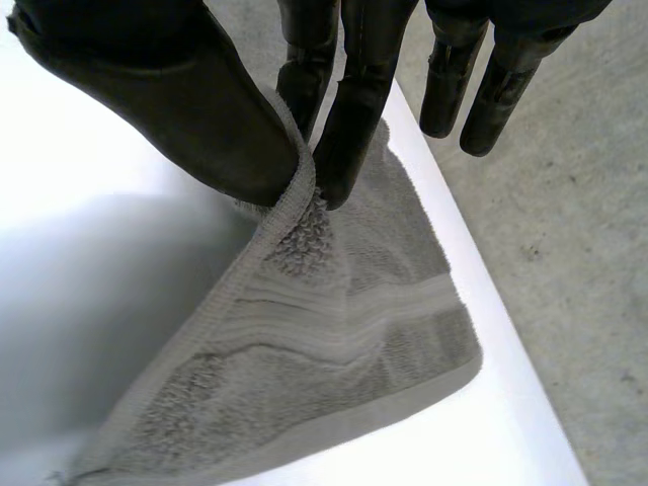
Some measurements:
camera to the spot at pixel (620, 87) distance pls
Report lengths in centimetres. 54.9 centimetres.
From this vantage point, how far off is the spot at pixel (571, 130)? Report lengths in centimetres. 58.3 centimetres.
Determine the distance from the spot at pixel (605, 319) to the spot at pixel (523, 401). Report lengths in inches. 6.8 inches.
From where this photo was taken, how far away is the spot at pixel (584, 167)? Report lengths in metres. 0.571 metres.
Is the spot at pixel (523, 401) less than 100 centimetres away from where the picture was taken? Yes.
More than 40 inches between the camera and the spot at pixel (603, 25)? No.
